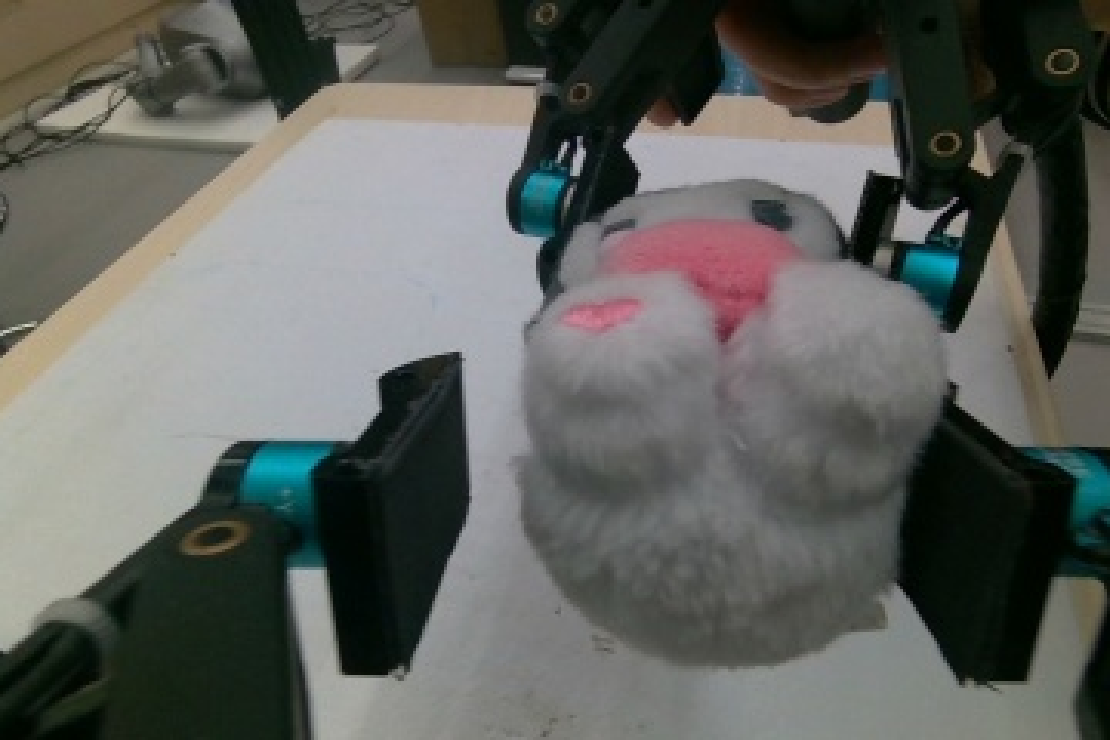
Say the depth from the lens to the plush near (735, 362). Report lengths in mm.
Roughly 73mm
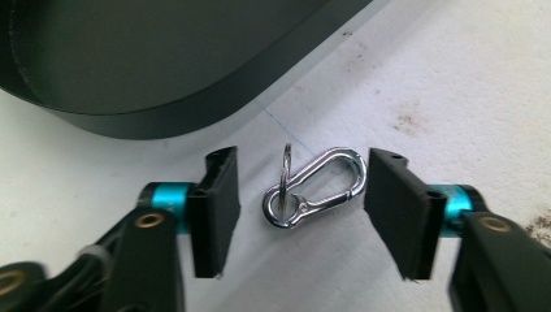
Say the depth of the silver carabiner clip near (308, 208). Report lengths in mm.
Roughly 120mm
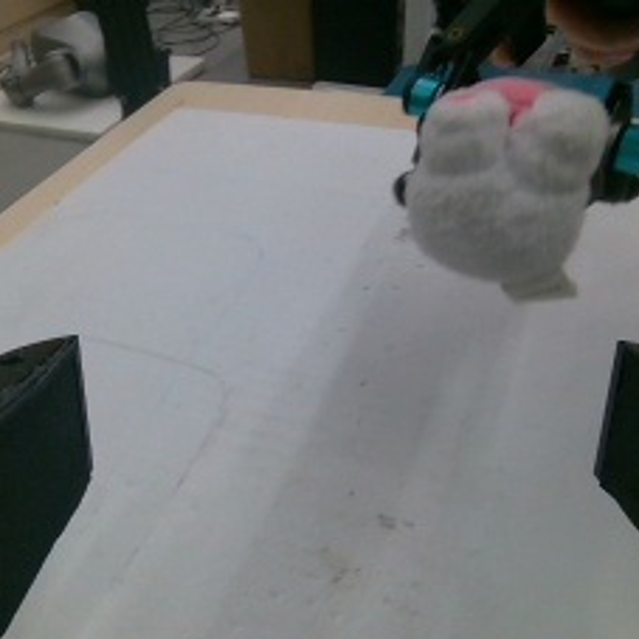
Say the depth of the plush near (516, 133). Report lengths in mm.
Roughly 159mm
